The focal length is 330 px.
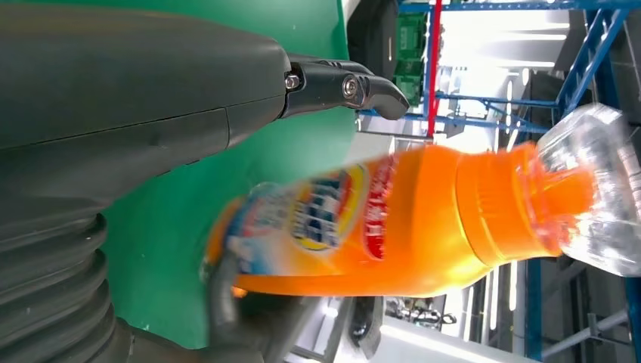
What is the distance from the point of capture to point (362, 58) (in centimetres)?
92.4
